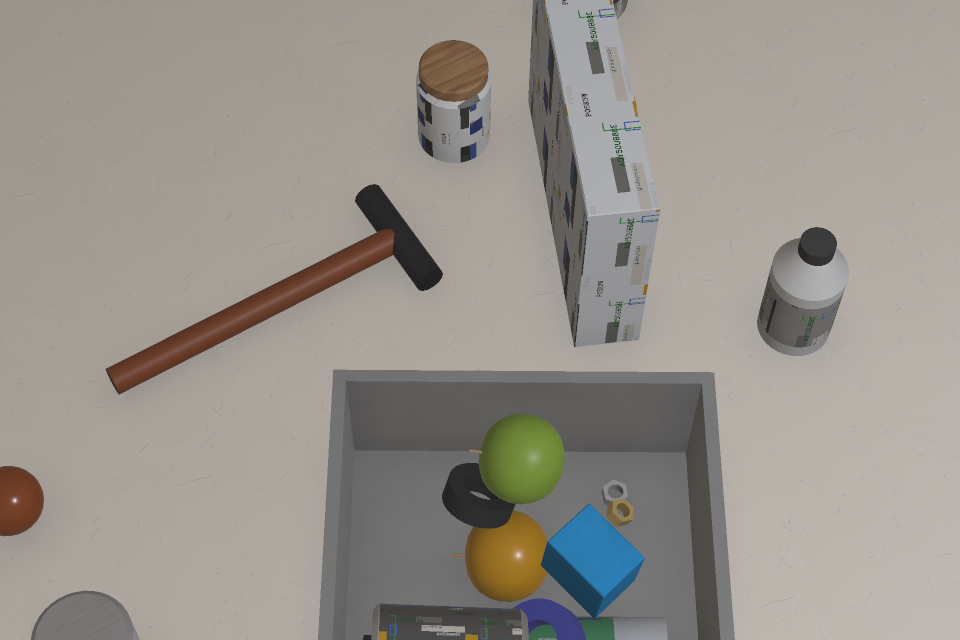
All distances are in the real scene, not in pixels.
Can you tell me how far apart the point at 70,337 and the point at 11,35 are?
0.360 metres

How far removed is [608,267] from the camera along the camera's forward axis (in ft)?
4.632

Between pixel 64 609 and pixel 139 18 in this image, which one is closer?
pixel 64 609

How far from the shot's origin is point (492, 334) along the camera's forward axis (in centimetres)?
152.1

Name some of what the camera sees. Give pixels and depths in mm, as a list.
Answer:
- nut (614, 486): 1433 mm

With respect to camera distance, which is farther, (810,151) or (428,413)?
(810,151)

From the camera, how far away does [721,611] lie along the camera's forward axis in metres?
1.258

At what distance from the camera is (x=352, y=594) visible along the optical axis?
1.388 m

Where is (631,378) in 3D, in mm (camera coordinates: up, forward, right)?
(-46, 1360, 119)

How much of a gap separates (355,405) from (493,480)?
148mm

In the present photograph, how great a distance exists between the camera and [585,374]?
4.467 feet

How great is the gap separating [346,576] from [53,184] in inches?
19.40

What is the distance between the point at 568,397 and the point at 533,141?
0.345 metres

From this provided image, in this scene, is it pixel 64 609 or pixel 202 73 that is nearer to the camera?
pixel 64 609

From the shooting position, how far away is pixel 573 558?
1285 mm

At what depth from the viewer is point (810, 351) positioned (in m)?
1.508

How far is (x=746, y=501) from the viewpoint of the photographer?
1.437 metres

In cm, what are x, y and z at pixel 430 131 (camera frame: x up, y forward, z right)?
(17.2, 158.4, -4.5)
